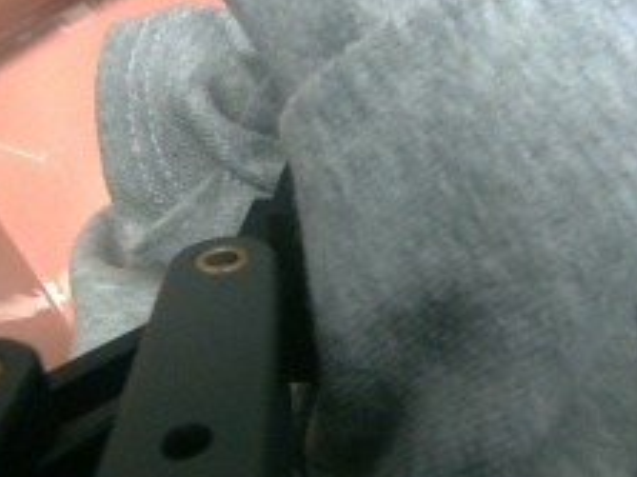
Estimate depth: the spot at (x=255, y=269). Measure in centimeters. 7.9
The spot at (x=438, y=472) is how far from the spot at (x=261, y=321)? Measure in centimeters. 2.7
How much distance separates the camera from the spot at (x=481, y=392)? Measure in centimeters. 6.9
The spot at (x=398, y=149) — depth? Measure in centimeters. 7.2
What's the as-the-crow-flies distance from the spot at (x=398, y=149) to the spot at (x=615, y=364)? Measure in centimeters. 3.7
